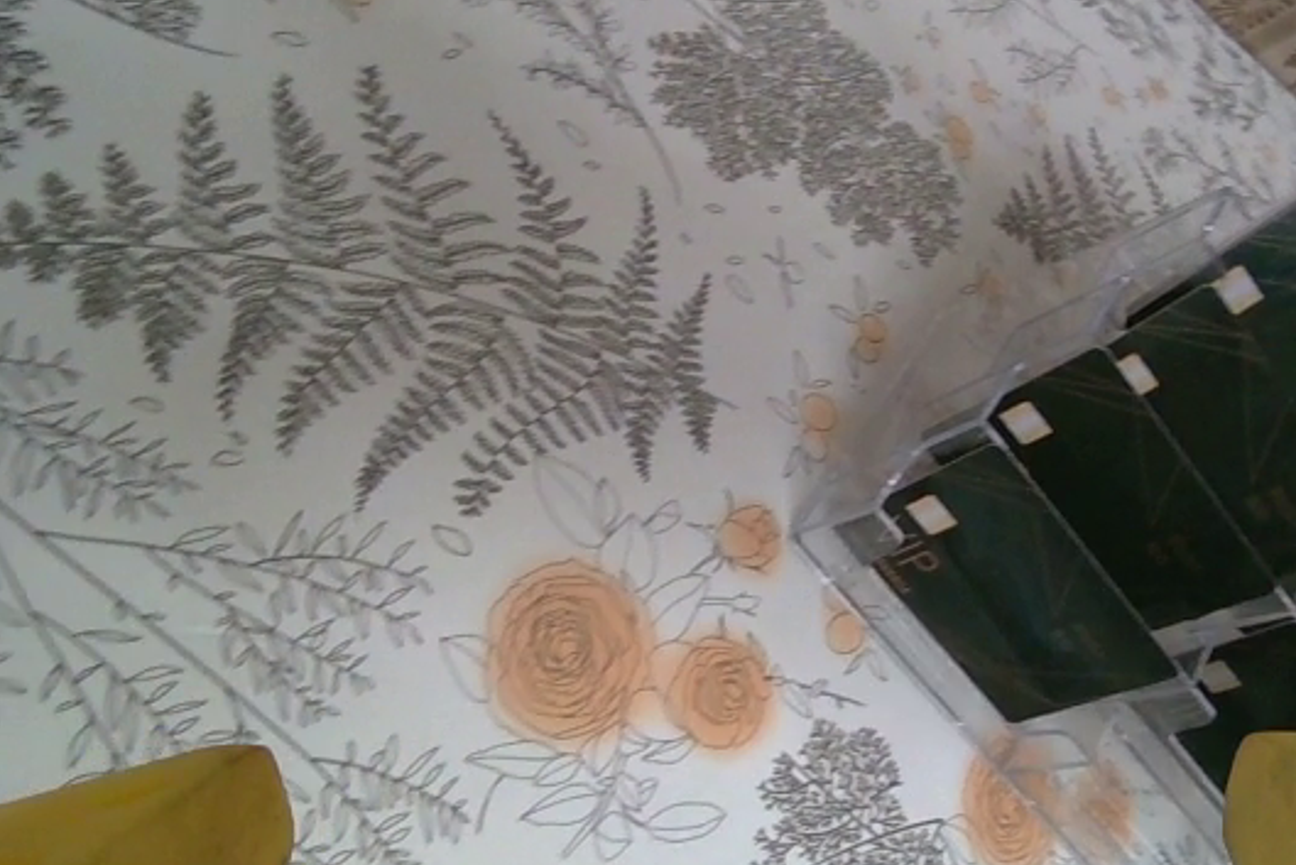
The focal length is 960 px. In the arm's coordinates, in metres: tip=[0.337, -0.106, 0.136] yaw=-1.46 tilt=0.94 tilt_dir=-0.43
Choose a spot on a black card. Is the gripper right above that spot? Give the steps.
Black card: at (1079, 430)
Where the gripper would land: (401, 765)
Gap right in the image ≈ 0.140 m
Gap up in the image ≈ 0.077 m
Image right, in the arm's axes = (cos(yaw), sin(yaw)) = (cos(-1.46), sin(-1.46)) = (0.111, -0.994)
Image up, in the arm's axes = (-sin(yaw), cos(yaw)) = (0.994, 0.111)
Move = gap right * image right + gap up * image up = 0.140 * (0.111, -0.994) + 0.077 * (0.994, 0.111) = (0.092, -0.131) m
New position = tip + move = (0.337, -0.106) + (0.092, -0.131) = (0.429, -0.237) m
Length of the move = sqrt(0.092^2 + (-0.131)^2) = 0.160 m
Lined up (within 0.02 m)? 0.160 >= 0.02, so no
